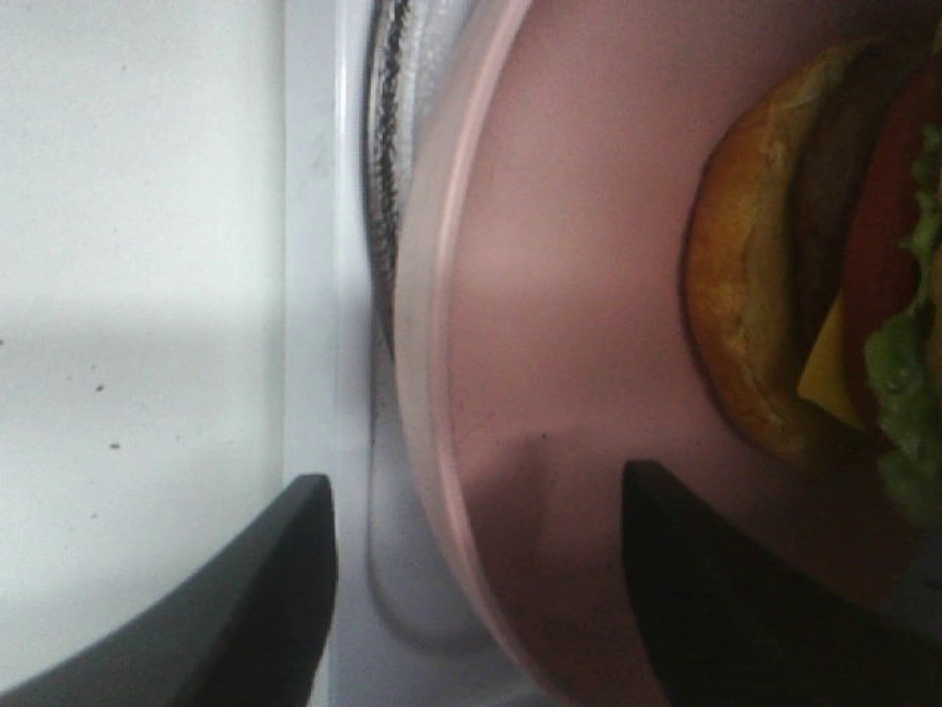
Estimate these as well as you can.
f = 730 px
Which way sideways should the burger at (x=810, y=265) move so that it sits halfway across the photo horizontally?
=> left
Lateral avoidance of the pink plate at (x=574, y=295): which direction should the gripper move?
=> left
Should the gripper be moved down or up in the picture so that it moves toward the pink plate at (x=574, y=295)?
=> up
